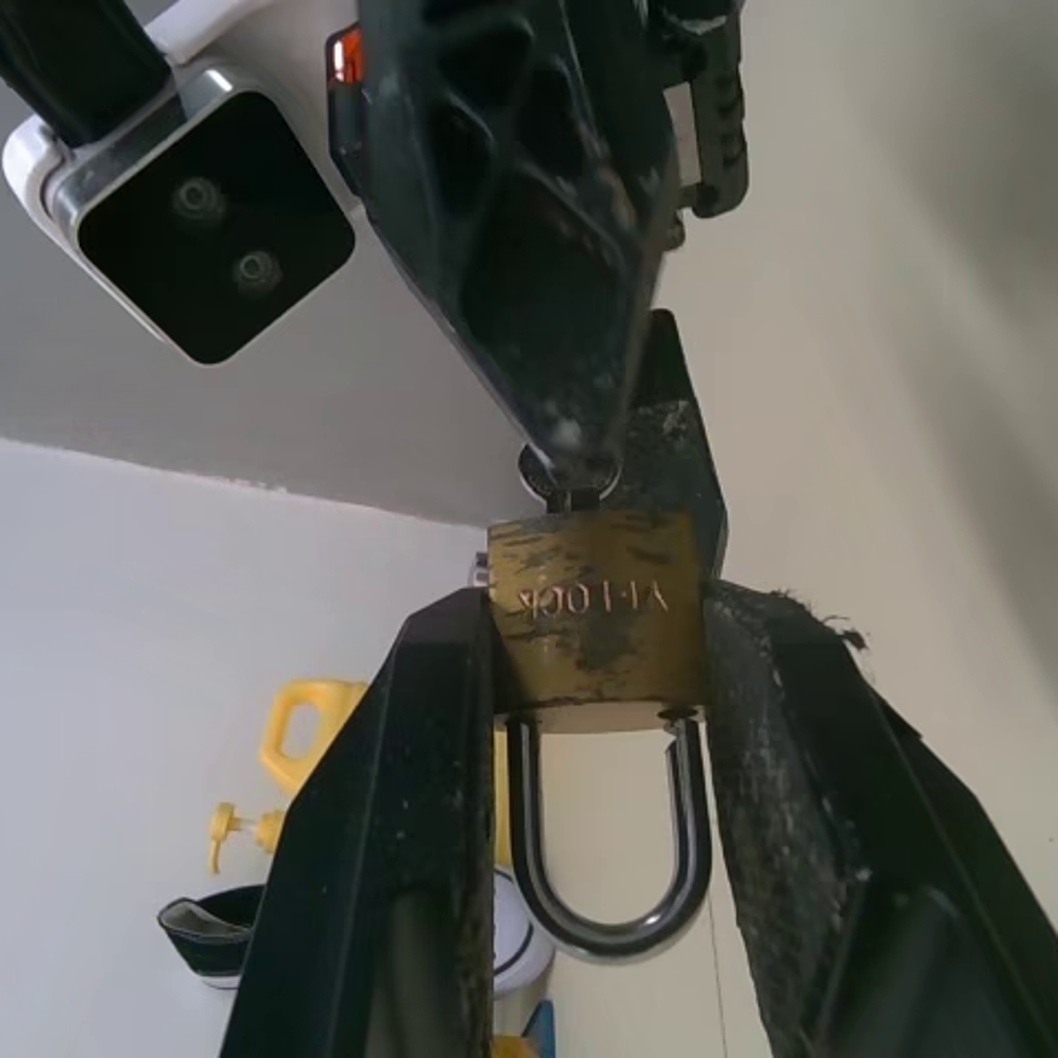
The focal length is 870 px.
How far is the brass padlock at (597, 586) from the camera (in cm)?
9.6
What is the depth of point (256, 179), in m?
0.148
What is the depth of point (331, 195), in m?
0.156
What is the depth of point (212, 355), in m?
0.160
